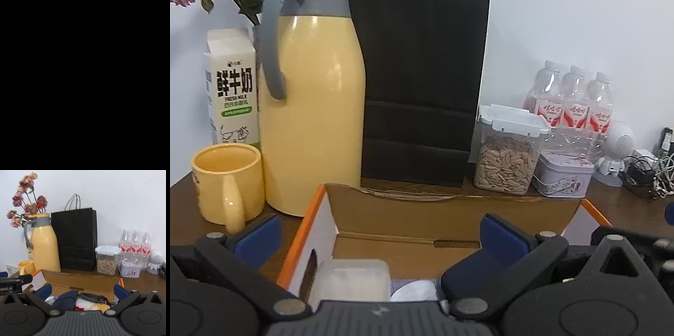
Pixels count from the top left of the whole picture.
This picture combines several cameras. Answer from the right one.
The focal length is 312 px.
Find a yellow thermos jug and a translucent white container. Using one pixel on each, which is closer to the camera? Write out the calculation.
Yellow thermos jug: pixel (312, 111), depth: about 34.6 cm
Translucent white container: pixel (356, 278), depth: about 23.9 cm
Depths: 23.9 < 34.6
Closer to the camera: translucent white container
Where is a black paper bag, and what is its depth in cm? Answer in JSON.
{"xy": [417, 78], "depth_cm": 46.6}
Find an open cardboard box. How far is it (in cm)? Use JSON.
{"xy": [450, 215], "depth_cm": 34.2}
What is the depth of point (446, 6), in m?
0.423
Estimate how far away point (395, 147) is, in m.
0.499
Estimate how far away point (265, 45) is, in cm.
28.4
